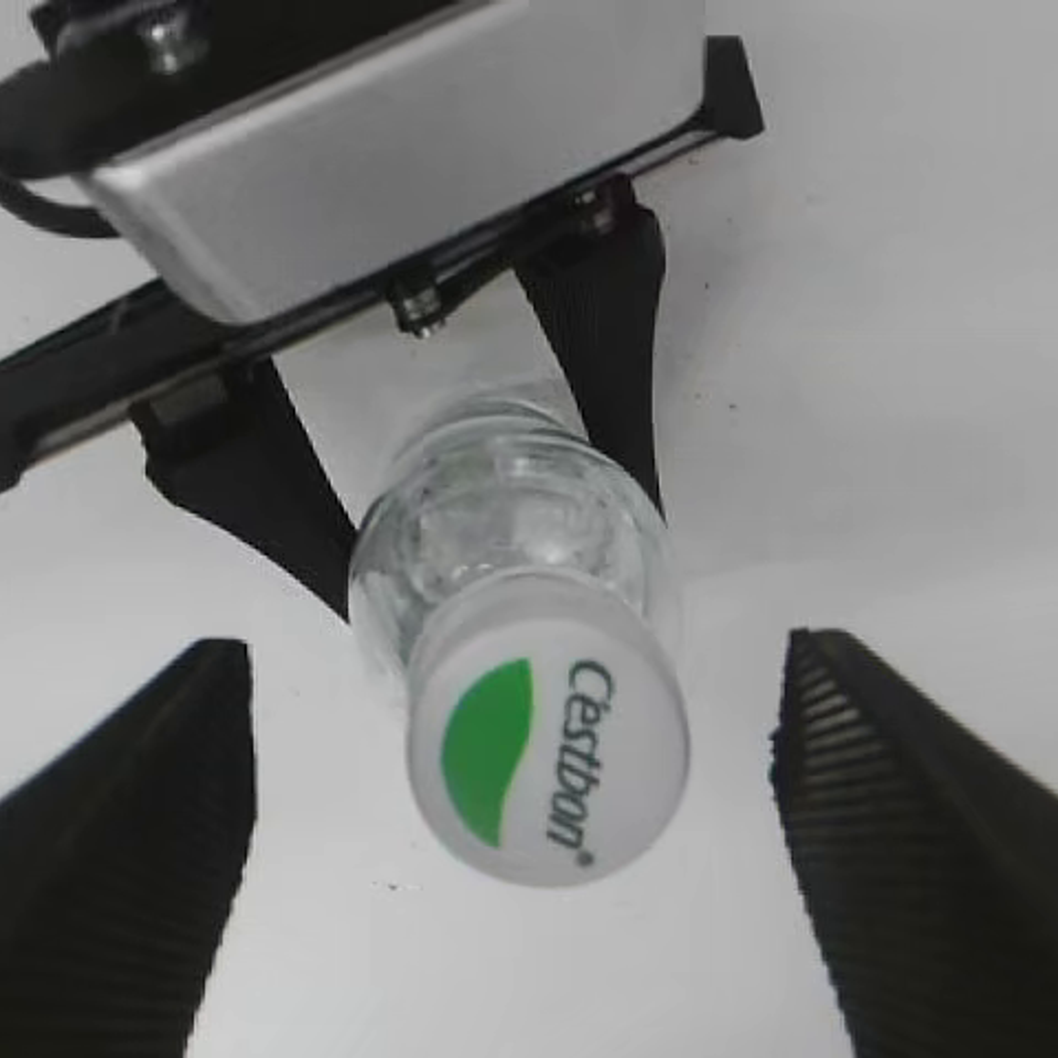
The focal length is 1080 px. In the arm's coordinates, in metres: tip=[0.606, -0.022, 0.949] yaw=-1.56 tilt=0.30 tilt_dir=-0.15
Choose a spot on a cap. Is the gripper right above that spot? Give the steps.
Cap: pixel (549, 772)
Spot straight below the gripper: (523, 715)
Error right in the picture: about 0.002 m
Error up in the picture: about -0.005 m
Picture right, in the arm's axes = (cos(yaw), sin(yaw)) = (cos(-1.56), sin(-1.56)) = (0.011, -1.000)
Picture up, in the arm's axes = (-sin(yaw), cos(yaw)) = (1.000, 0.011)
Move = error right * picture right + error up * picture up = 0.002 * (0.011, -1.000) + (-0.005) * (1.000, 0.011) = (-0.005, -0.002) m
Goal = tip + move = (0.606, -0.022) + (-0.005, -0.002) = (0.601, -0.024) m
Length of the move = sqrt((-0.005)^2 + (-0.002)^2) = 0.005 m
Lined up (within 0.02 m)? 0.005 < 0.02, so yes
